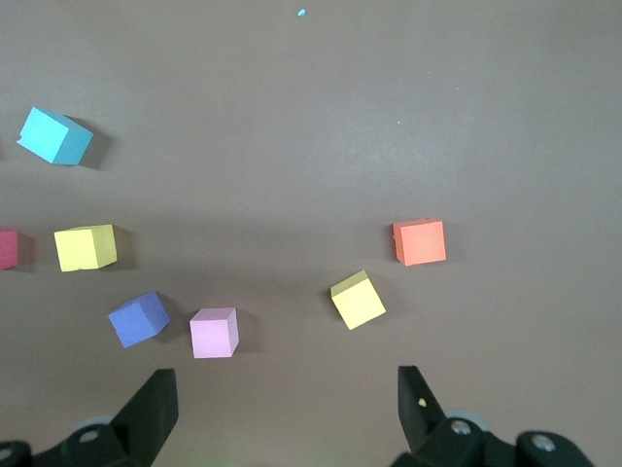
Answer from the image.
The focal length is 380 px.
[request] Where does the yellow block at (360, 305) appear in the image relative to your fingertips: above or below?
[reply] Above.
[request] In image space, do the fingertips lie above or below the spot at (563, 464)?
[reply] Above.
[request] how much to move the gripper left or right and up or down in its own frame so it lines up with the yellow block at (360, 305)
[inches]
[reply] 3.4 in right, 3.7 in down.
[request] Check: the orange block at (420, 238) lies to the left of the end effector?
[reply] no
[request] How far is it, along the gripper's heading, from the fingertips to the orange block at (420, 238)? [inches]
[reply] About 15.3 in.
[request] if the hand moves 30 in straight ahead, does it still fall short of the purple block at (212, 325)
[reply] no
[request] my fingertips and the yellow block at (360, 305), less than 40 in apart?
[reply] yes
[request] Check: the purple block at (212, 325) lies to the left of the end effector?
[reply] yes
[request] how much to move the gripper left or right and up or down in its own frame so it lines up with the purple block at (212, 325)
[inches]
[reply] 5.6 in left, 5.0 in down.
